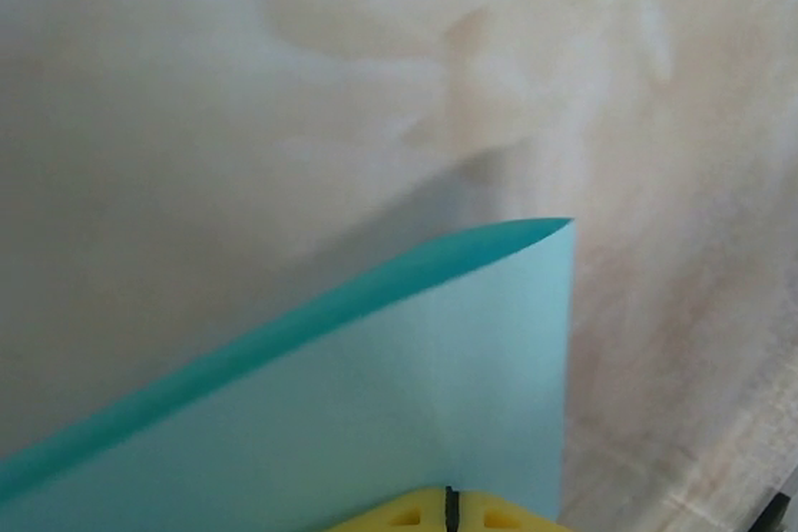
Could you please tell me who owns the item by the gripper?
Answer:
I'm sorry, but I can't tell who owns it from this photo.
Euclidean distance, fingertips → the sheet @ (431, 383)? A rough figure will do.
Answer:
About 3 cm from the sheet @ (431, 383).
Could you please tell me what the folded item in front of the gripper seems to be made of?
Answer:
Paper or thin fabric
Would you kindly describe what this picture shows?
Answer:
A folded, thin teal sheet is seen close up at a yellow gripper, above a blotchy beige and grey surface.
